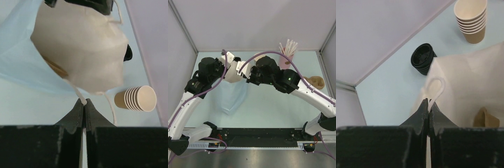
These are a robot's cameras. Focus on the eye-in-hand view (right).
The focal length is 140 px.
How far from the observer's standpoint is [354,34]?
1.750 feet

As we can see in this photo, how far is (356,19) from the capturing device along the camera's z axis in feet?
1.637

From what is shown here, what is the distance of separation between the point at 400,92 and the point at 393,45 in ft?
0.774

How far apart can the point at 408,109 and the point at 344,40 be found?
354 millimetres

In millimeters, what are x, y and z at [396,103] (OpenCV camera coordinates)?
(-94, 81, 565)

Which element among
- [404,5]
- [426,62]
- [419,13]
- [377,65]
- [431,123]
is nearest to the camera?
[431,123]

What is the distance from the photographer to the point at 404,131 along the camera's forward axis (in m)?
0.034

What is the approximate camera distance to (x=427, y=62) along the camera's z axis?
448mm

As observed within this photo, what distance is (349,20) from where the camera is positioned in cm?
48.9

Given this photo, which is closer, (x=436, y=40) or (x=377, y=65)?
(x=436, y=40)

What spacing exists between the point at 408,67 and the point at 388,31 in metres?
0.172

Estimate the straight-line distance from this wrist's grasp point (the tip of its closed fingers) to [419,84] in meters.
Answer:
0.390

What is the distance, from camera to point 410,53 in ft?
2.006

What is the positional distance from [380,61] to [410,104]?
28.6 cm

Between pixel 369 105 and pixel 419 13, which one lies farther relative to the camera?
pixel 369 105

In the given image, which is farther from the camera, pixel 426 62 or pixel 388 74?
pixel 388 74

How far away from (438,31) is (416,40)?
0.102 meters

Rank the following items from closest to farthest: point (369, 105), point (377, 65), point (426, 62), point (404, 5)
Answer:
point (426, 62)
point (404, 5)
point (369, 105)
point (377, 65)

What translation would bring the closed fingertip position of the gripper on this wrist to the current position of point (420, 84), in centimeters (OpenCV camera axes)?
(-0.7, -1.8, 39.0)

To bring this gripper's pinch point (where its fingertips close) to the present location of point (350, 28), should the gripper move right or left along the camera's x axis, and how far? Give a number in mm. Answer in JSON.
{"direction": "left", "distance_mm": 260}

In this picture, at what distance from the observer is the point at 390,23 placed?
0.563m

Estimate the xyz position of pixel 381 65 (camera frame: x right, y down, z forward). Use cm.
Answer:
(-18.1, -9.0, 67.2)

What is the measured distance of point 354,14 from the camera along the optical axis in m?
0.484

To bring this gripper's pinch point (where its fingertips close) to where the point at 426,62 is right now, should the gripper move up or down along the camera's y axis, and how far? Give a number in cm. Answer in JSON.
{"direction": "up", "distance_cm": 8.9}

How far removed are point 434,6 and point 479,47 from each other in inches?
11.10

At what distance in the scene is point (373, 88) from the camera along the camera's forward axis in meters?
0.653

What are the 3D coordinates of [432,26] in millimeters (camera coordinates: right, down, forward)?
(57, -252, 599)
